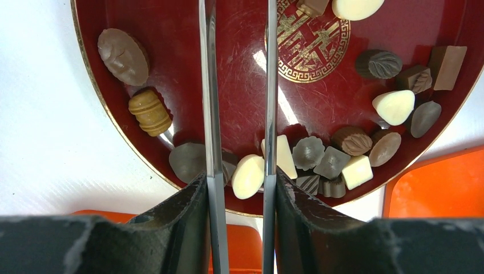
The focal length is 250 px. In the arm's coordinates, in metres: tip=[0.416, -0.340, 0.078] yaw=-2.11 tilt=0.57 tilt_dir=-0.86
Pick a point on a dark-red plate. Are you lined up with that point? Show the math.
Dark-red plate: at (326, 96)
Where the gripper would land: (228, 136)
Error right in the image ≈ 0.083 m
Error up in the image ≈ 0.030 m
Image right, in the arm's axes = (cos(yaw), sin(yaw)) = (cos(-2.11), sin(-2.11)) = (-0.513, -0.858)
Image up, in the arm's axes = (-sin(yaw), cos(yaw)) = (0.858, -0.513)
Move = error right * image right + error up * image up = 0.083 * (-0.513, -0.858) + 0.030 * (0.858, -0.513) = (-0.017, -0.087) m
Target = tip + move = (0.416, -0.340) + (-0.017, -0.087) = (0.399, -0.427) m
Length of the move = sqrt((-0.017)^2 + (-0.087)^2) = 0.089 m
Lined up (within 0.02 m)? 0.089 >= 0.02, so no
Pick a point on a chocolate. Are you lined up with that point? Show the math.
Chocolate: at (447, 55)
Where the gripper would land: (228, 136)
Error right in the image ≈ 0.180 m
Error up in the image ≈ 0.063 m
Image right, in the arm's axes = (cos(yaw), sin(yaw)) = (cos(-2.11), sin(-2.11)) = (-0.513, -0.858)
Image up, in the arm's axes = (-sin(yaw), cos(yaw)) = (0.858, -0.513)
Move = error right * image right + error up * image up = 0.180 * (-0.513, -0.858) + 0.063 * (0.858, -0.513) = (-0.038, -0.187) m
Target = tip + move = (0.416, -0.340) + (-0.038, -0.187) = (0.378, -0.527) m
Length of the move = sqrt((-0.038)^2 + (-0.187)^2) = 0.191 m
Lined up (within 0.02 m)? 0.191 >= 0.02, so no
